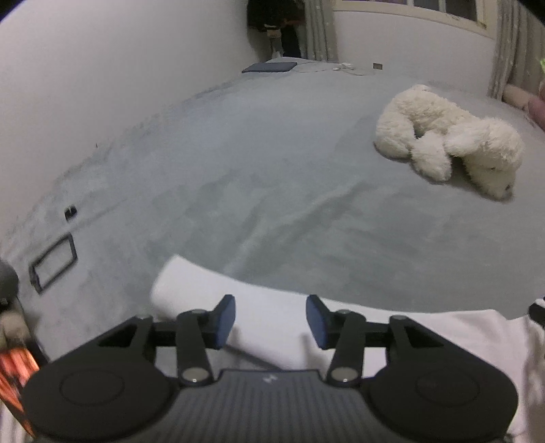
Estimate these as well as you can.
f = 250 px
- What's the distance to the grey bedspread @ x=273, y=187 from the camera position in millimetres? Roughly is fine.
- 345 millimeters
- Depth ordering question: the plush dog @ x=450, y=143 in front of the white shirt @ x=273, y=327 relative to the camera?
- no
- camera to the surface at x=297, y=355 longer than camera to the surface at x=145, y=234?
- no
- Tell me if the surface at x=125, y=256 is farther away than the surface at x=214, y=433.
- yes
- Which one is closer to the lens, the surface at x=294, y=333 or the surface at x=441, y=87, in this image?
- the surface at x=294, y=333
